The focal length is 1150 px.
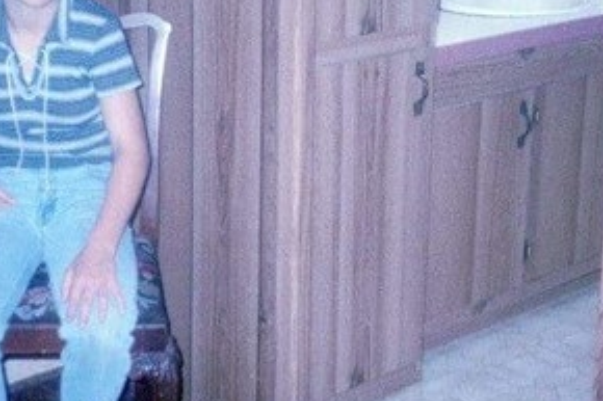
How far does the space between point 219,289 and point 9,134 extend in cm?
62

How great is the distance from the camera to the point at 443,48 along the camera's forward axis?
2.79 m

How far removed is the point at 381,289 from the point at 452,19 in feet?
2.63

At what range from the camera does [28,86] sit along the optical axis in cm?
227

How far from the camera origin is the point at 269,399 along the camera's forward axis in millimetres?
2620

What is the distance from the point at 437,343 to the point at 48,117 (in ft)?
4.52

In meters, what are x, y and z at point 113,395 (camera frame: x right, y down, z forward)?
(-0.36, 0.37, 2.23)

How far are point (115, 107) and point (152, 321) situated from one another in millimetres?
423

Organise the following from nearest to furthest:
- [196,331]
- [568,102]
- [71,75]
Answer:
[71,75] → [196,331] → [568,102]

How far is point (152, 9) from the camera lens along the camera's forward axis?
2607 millimetres

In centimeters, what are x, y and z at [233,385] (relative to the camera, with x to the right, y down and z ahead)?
(-16, 43, 271)

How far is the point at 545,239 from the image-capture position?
3408 mm

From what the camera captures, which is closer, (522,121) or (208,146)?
(208,146)

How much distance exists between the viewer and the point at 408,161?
2.78 meters

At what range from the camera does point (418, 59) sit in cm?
271

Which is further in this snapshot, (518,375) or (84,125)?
(518,375)

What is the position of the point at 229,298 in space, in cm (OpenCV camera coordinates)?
(-16, 22, 264)

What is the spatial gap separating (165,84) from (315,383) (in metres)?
0.79

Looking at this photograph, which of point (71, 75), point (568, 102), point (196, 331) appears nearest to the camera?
point (71, 75)

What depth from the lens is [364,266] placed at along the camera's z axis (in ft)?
9.10

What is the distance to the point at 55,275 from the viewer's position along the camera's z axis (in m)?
2.27

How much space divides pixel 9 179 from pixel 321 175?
68cm
